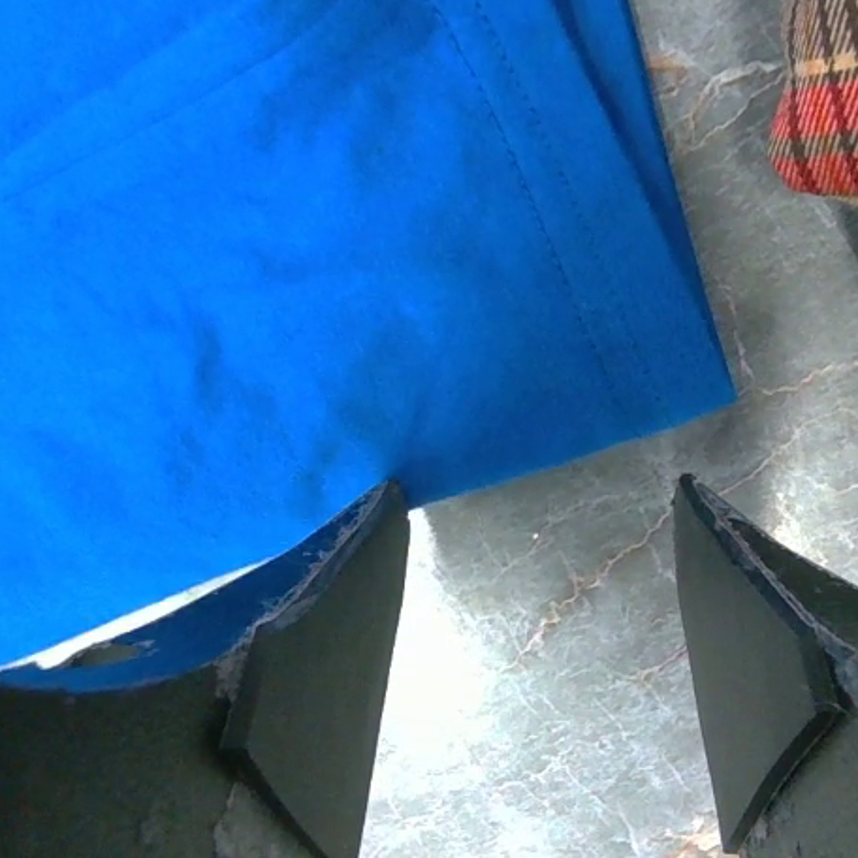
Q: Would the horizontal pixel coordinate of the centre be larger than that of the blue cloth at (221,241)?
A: yes
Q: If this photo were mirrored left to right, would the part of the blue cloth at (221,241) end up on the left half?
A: no
